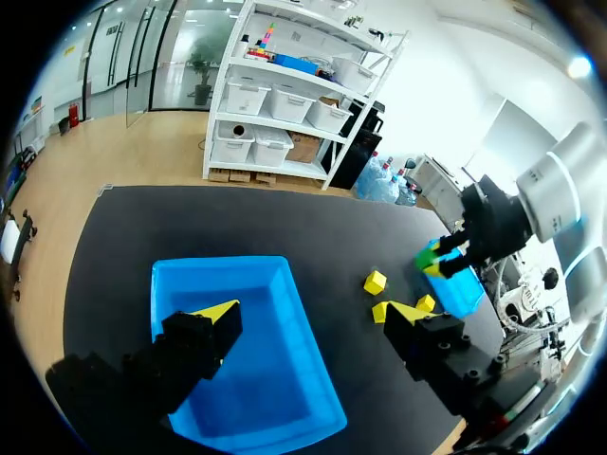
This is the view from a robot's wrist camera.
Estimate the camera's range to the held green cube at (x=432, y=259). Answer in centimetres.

30.3 centimetres

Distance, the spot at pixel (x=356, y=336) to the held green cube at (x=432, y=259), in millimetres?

185 millimetres

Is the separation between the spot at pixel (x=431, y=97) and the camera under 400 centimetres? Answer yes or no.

yes

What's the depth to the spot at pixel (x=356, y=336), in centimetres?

29.0 centimetres

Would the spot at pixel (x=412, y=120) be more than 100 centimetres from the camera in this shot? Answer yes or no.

yes

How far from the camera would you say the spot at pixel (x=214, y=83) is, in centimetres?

188.3 centimetres

